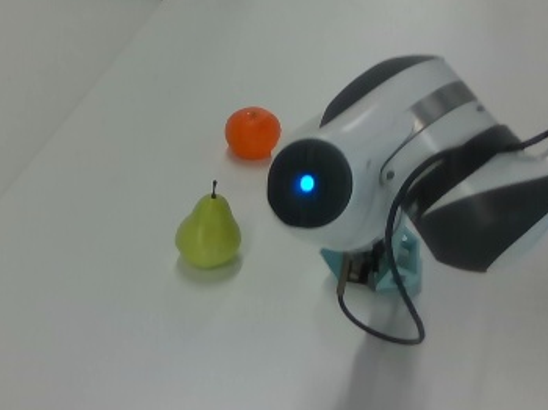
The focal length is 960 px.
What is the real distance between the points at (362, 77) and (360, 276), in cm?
25.1
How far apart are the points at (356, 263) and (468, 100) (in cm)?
25.5
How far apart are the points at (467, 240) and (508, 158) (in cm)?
6.7
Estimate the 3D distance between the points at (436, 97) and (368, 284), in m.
0.289
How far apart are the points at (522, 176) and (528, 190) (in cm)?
1.2
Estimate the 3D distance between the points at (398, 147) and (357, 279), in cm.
24.0
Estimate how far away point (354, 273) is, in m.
0.935
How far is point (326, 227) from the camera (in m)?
0.714
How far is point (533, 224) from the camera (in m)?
0.691
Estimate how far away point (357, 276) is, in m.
0.933
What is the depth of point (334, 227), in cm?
71.6
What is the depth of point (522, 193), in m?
0.688
